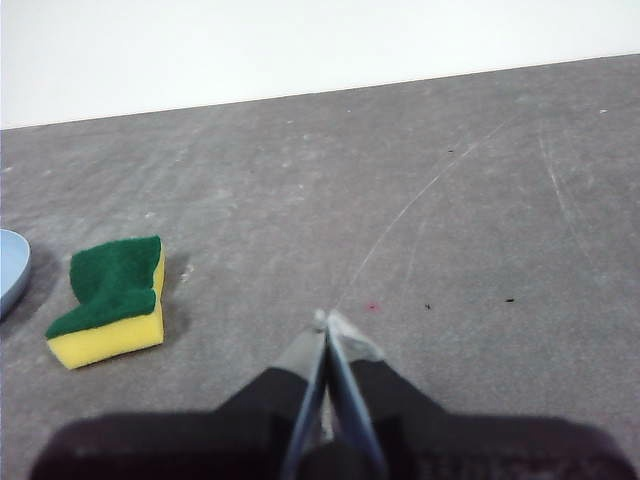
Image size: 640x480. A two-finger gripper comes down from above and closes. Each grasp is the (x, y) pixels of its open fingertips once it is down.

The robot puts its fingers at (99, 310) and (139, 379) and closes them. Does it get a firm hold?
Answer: No

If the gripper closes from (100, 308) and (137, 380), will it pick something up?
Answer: No

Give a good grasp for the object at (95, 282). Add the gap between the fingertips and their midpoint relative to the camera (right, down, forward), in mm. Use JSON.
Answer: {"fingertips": [[48, 357], [181, 312]], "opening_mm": 86, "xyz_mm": [-142, 65, 305]}

